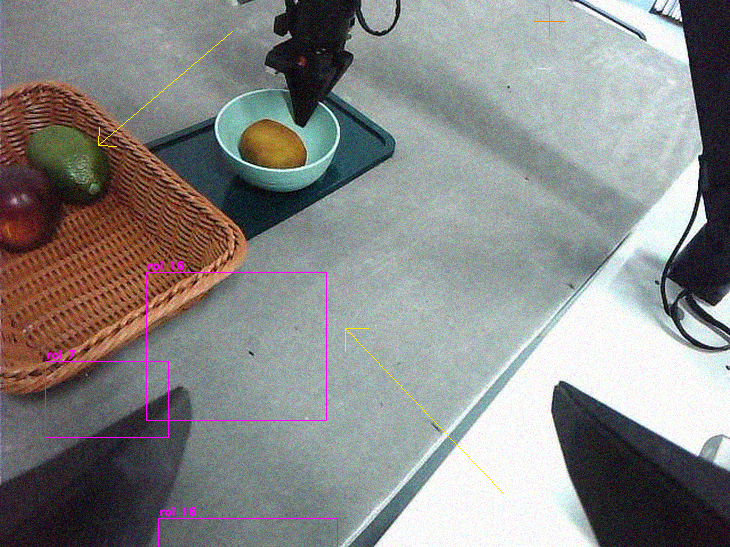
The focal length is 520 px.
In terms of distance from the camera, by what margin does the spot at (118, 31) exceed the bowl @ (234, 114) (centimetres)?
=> 14.7 centimetres
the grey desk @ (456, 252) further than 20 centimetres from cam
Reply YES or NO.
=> YES
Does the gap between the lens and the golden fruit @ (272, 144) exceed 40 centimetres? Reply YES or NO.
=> YES
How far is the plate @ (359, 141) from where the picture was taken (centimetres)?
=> 60.7 centimetres
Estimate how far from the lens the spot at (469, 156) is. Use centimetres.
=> 62.9 centimetres
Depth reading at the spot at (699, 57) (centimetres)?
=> 41.1 centimetres
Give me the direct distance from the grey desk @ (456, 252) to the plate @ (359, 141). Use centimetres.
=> 18.6 centimetres
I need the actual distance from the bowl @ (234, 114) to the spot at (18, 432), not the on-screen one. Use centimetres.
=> 33.6 centimetres
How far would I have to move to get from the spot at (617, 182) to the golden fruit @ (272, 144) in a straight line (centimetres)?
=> 42.4 centimetres
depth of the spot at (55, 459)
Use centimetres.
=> 8.9 centimetres
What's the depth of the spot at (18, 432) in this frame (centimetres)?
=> 35.2 centimetres
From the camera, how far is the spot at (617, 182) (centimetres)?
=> 64.5 centimetres
